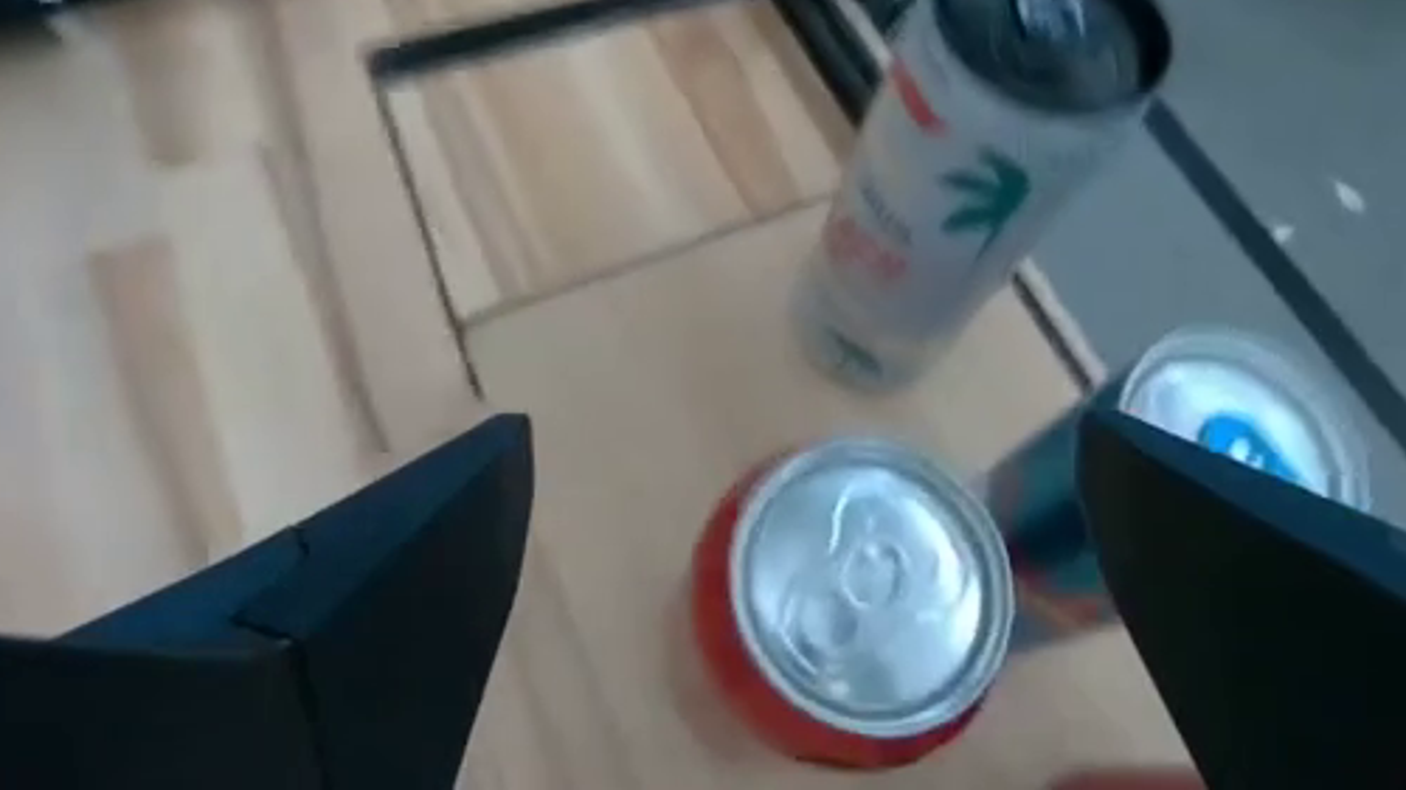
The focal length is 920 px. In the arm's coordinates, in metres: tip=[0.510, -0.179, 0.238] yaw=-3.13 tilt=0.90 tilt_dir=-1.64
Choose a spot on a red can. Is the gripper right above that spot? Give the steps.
Red can: pixel (853, 574)
Where the gripper would land: (746, 573)
Gap right in the image ≈ 0.020 m
Gap up in the image ≈ 0.000 m
Image right, in the arm's axes = (cos(yaw), sin(yaw)) = (cos(-3.13), sin(-3.13)) = (-1.000, -0.012)
Image up, in the arm's axes = (-sin(yaw), cos(yaw)) = (0.012, -1.000)
Move = gap right × image right + gap up × image up = 0.020 × (-1.000, -0.012) + 0.000 × (0.012, -1.000) = (-0.020, 0.000) m
New position = tip + move = (0.510, -0.179) + (-0.020, 0.000) = (0.490, -0.179) m
Distance to move = √((-0.020)² + 0.000²) = 0.02000 m
Lined up (within 0.02 m)? 0.02000 ≥ 0.02, so no
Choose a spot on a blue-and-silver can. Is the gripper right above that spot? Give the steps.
Blue-and-silver can: pixel (1216, 383)
Where the gripper would land: (746, 573)
Gap right in the image ≈ 0.097 m
Gap up in the image ≈ 0.040 m
Image right, in the arm's axes = (cos(yaw), sin(yaw)) = (cos(-3.13), sin(-3.13)) = (-1.000, -0.012)
Image up, in the arm's axes = (-sin(yaw), cos(yaw)) = (0.012, -1.000)
Move = gap right × image right + gap up × image up = 0.097 × (-1.000, -0.012) + 0.040 × (0.012, -1.000) = (-0.097, -0.041) m
New position = tip + move = (0.510, -0.179) + (-0.097, -0.041) = (0.413, -0.220) m
Distance to move = √((-0.097)² + (-0.041)²) = 0.105 m
Lined up (within 0.02 m)? 0.105 ≥ 0.02, so no
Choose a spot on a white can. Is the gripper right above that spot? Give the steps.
White can: pixel (1008, 105)
Where the gripper would land: (746, 573)
Gap right in the image ≈ 0.051 m
Gap up in the image ≈ 0.088 m
Image right, in the arm's axes = (cos(yaw), sin(yaw)) = (cos(-3.13), sin(-3.13)) = (-1.000, -0.012)
Image up, in the arm's axes = (-sin(yaw), cos(yaw)) = (0.012, -1.000)
Move = gap right × image right + gap up × image up = 0.051 × (-1.000, -0.012) + 0.088 × (0.012, -1.000) = (-0.050, -0.089) m
New position = tip + move = (0.510, -0.179) + (-0.050, -0.089) = (0.460, -0.268) m
Distance to move = √((-0.050)² + (-0.089)²) = 0.102 m
Lined up (within 0.02 m)? 0.102 ≥ 0.02, so no
